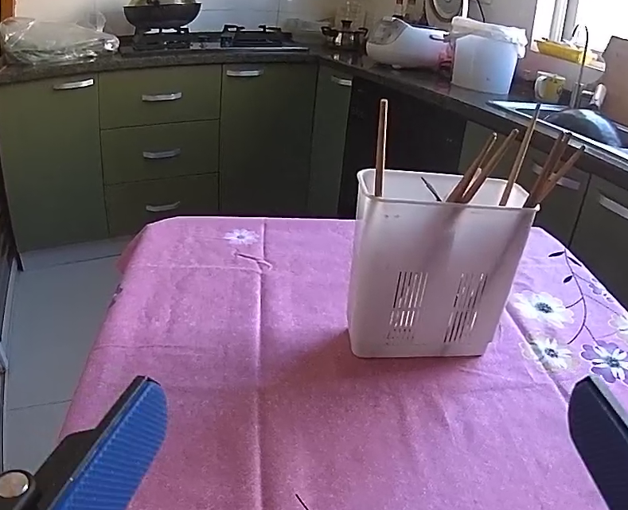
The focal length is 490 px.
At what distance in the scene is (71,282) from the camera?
5.653 ft

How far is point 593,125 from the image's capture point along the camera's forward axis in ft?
3.52

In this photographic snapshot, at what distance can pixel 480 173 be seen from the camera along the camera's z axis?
0.34 m

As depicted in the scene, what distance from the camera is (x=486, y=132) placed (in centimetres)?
113.0

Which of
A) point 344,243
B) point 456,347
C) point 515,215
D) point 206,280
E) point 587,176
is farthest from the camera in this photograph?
point 587,176

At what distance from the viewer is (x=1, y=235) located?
1555 millimetres

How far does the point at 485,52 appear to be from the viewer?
1317 millimetres

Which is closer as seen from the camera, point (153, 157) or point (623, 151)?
point (623, 151)

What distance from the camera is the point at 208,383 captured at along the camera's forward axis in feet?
1.28

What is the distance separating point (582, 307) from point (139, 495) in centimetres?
50.5

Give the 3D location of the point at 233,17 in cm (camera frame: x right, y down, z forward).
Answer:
(-40.7, -112.8, 213.5)

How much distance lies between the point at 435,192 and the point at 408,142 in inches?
42.76

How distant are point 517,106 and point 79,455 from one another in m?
1.37

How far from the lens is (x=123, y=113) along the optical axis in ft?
5.41

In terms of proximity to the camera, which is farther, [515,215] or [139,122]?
[139,122]

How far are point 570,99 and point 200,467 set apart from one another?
1516 mm

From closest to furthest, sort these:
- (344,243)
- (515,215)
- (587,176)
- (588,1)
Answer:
(515,215) < (344,243) < (587,176) < (588,1)

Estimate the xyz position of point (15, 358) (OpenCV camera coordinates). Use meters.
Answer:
(-0.963, 0.328, 1.334)

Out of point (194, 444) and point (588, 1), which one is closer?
point (194, 444)

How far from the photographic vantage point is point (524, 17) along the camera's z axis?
5.056 feet

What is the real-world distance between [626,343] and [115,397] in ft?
1.70

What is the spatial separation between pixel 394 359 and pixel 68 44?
5.559ft

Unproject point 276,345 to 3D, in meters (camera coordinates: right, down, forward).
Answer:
(-0.035, 0.082, 0.442)
